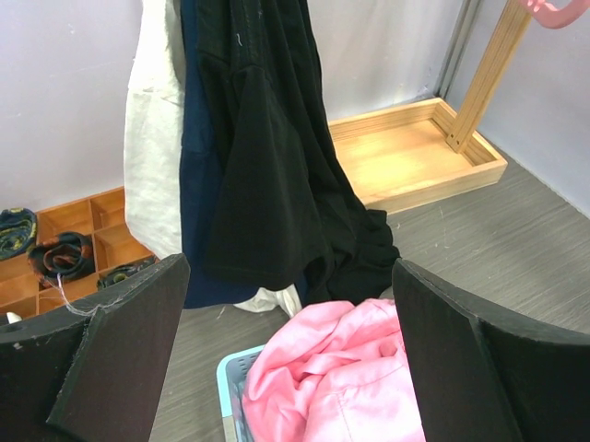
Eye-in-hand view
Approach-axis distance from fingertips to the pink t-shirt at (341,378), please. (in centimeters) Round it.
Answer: 4
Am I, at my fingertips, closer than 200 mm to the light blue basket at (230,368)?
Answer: no
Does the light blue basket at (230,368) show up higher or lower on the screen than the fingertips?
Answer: lower
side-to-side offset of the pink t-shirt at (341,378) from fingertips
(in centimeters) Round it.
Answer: 5 right
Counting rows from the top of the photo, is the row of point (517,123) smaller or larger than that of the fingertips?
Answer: smaller
